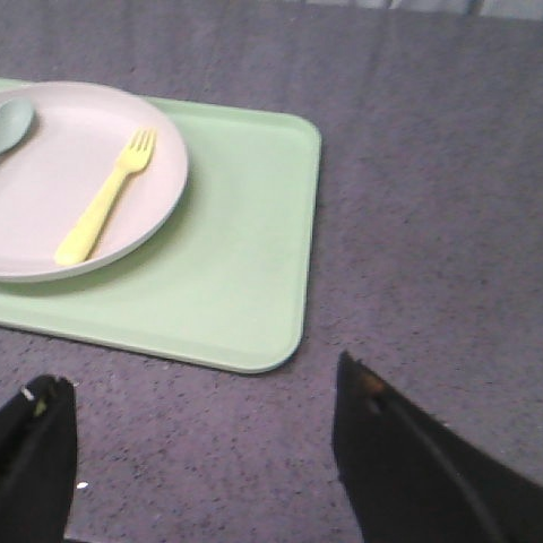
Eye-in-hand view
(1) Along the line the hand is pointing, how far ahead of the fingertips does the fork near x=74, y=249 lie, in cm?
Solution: 27.7 cm
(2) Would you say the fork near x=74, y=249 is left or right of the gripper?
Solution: left
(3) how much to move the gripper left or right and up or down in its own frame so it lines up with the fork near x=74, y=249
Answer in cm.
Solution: left by 8.8 cm and down by 6.3 cm
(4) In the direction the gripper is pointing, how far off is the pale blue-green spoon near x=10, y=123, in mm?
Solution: 396 mm
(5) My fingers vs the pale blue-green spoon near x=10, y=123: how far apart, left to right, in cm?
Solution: left by 16.1 cm
